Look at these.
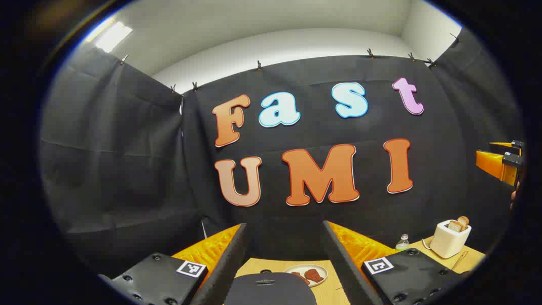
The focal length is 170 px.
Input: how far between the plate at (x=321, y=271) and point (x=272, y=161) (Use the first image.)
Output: 0.666 m
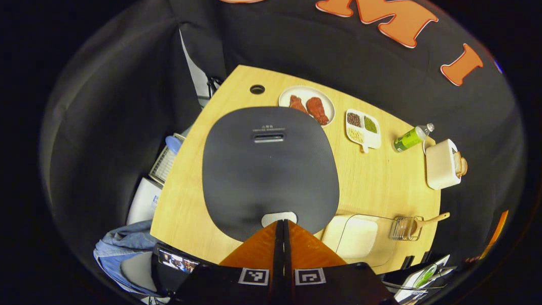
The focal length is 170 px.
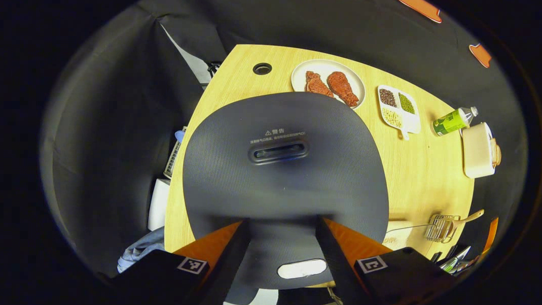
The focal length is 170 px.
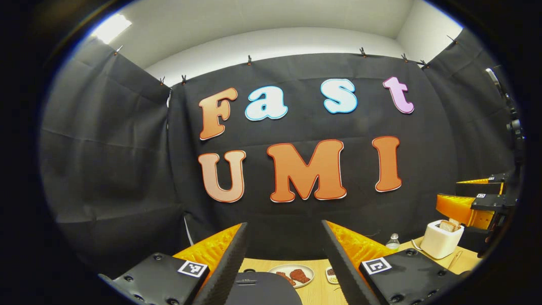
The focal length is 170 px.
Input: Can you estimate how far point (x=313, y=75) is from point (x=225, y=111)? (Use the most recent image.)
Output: 0.552 m
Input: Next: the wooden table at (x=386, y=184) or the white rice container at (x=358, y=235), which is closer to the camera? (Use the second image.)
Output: The white rice container
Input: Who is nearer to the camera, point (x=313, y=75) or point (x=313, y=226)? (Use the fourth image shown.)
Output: Point (x=313, y=226)
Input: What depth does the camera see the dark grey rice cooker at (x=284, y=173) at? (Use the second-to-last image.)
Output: 0.144 m
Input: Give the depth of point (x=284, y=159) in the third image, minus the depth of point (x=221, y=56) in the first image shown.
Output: -1.157 m
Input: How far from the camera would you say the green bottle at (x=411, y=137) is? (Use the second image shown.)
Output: 0.410 m
